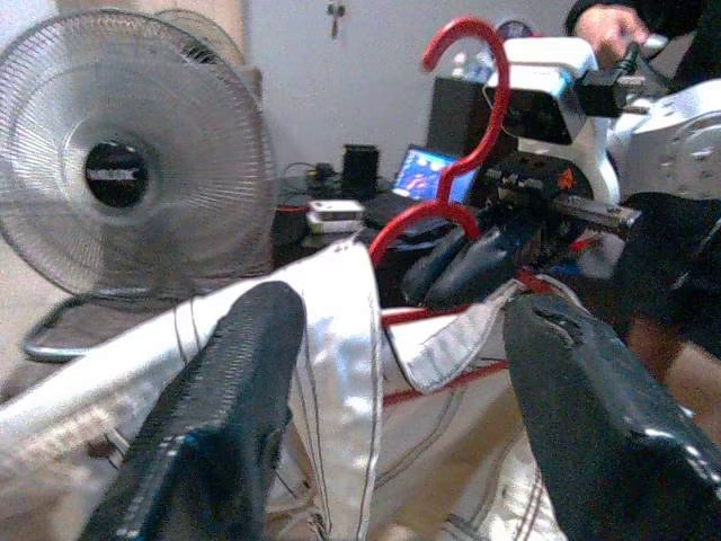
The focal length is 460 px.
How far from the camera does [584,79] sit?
0.22 metres

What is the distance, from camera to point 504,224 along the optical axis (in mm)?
213

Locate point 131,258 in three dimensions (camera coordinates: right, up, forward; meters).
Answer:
(-0.402, 0.030, 0.783)

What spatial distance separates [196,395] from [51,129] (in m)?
0.80

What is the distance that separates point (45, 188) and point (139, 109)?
19.2 centimetres

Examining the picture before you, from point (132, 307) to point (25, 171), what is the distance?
321mm

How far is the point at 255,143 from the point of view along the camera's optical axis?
0.75 metres

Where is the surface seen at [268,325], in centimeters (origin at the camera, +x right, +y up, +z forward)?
(-1.7, -0.9, 8.0)

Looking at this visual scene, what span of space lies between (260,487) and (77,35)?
32.19 inches

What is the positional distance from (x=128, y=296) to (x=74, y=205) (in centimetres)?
28.2

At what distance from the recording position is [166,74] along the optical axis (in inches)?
27.29

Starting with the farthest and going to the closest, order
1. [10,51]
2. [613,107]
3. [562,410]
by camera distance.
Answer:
1. [10,51]
2. [613,107]
3. [562,410]

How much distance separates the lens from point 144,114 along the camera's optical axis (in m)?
0.70

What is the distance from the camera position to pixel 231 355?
0.226 feet

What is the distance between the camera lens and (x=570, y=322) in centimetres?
7.8

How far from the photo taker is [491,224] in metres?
0.23

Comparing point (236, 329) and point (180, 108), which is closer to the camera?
point (236, 329)

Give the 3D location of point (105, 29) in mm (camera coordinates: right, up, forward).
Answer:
(-382, 365, 665)

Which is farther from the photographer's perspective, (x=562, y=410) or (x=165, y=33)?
(x=165, y=33)

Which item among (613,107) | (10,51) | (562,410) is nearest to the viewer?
(562,410)

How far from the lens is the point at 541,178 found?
0.23 metres

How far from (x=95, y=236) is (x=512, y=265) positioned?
0.73 m

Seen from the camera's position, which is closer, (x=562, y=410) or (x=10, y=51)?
(x=562, y=410)
